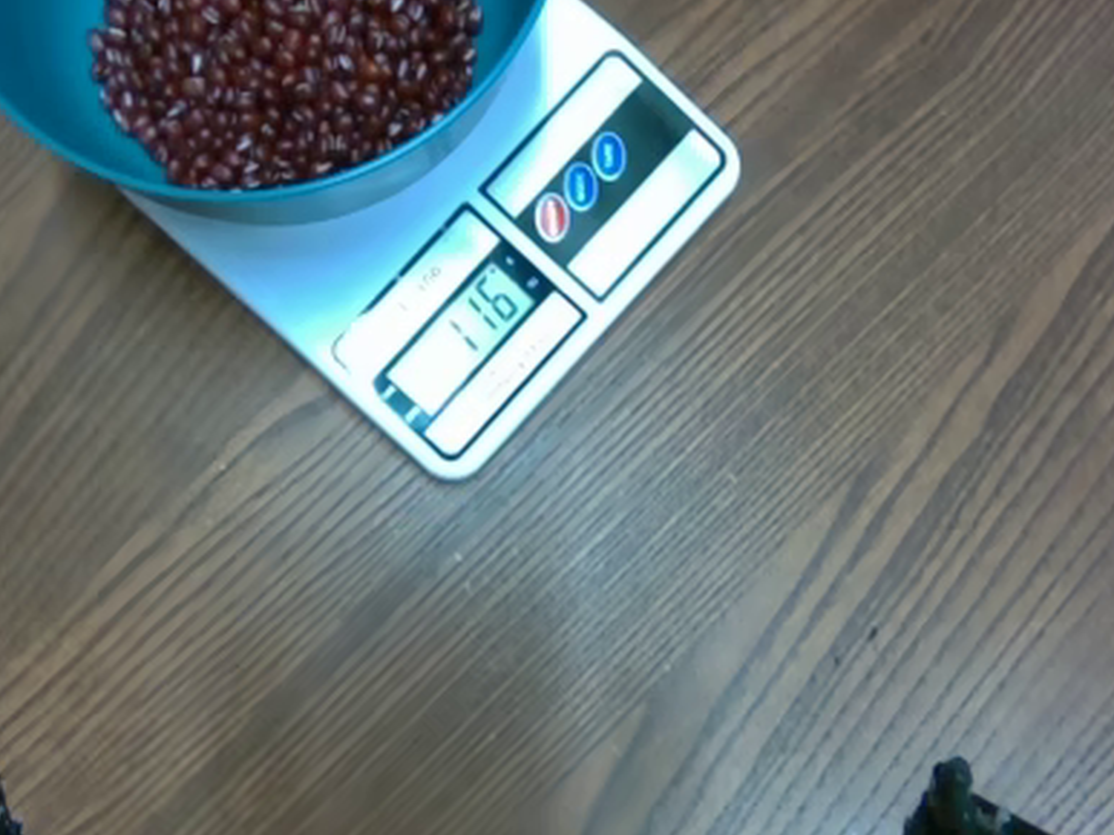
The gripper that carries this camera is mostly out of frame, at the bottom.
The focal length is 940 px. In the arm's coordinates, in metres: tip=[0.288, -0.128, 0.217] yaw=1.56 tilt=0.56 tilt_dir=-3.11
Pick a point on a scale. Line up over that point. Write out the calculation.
Scale: pixel (444, 295)
Spot straight below the gripper: (483, 666)
Offset right in the image ≈ -0.013 m
Offset up in the image ≈ 0.123 m
Image right, in the arm's axes = (cos(yaw), sin(yaw)) = (cos(1.56), sin(1.56)) = (0.011, 1.000)
Image up, in the arm's axes = (-sin(yaw), cos(yaw)) = (-1.000, 0.011)
Move = offset right × image right + offset up × image up = -0.013 × (0.011, 1.000) + 0.123 × (-1.000, 0.011) = (-0.123, -0.012) m
Target = tip + move = (0.288, -0.128) + (-0.123, -0.012) = (0.165, -0.140) m
Length of the move = √((-0.123)² + (-0.012)²) = 0.124 m
Lined up before moving (within 0.02 m)? 0.124 ≥ 0.02, so no
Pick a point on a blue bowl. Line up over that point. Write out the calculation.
Blue bowl: pixel (15, 18)
Spot straight below the gripper: (483, 666)
Offset right in the image ≈ -0.131 m
Offset up in the image ≈ 0.184 m
Image right, in the arm's axes = (cos(yaw), sin(yaw)) = (cos(1.56), sin(1.56)) = (0.011, 1.000)
Image up, in the arm's axes = (-sin(yaw), cos(yaw)) = (-1.000, 0.011)
Move = offset right × image right + offset up × image up = -0.131 × (0.011, 1.000) + 0.184 × (-1.000, 0.011) = (-0.185, -0.129) m
Target = tip + move = (0.288, -0.128) + (-0.185, -0.129) = (0.103, -0.257) m
Length of the move = √((-0.185)² + (-0.129)²) = 0.226 m
Lined up before moving (within 0.02 m)? 0.226 ≥ 0.02, so no
